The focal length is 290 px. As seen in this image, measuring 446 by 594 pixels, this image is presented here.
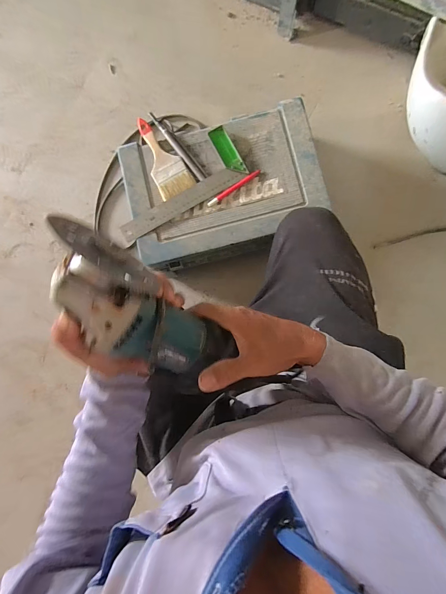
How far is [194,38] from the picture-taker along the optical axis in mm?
780

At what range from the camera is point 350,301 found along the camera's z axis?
44.1cm

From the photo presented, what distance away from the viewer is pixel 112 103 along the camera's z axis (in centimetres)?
80.4

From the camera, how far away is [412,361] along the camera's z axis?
0.687 meters

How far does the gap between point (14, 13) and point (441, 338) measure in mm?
1447

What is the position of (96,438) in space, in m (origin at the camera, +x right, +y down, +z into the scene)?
(-0.131, 0.147, 0.300)

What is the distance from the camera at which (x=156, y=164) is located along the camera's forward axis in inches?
25.10

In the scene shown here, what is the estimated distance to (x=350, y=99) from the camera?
2.469ft

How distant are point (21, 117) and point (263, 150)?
2.300 feet

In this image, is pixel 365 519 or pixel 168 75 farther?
pixel 168 75

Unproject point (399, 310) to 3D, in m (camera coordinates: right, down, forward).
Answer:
(0.436, 0.034, 0.712)

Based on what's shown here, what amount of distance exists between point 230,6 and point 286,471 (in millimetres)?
1064

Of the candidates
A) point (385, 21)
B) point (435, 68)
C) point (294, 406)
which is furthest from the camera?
point (385, 21)

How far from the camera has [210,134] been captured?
626mm

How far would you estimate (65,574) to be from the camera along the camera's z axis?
0.252m

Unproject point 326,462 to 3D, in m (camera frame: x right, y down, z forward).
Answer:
(0.084, 0.135, 0.235)

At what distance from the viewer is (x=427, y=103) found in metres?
0.466

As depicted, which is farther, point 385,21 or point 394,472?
point 385,21

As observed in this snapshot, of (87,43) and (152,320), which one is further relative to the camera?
(87,43)

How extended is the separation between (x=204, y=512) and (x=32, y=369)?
28.75 inches

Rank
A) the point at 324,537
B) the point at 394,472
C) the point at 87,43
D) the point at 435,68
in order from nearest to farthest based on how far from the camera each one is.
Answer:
the point at 324,537
the point at 394,472
the point at 435,68
the point at 87,43

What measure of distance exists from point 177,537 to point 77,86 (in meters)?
1.041

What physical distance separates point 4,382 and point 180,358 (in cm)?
73.5
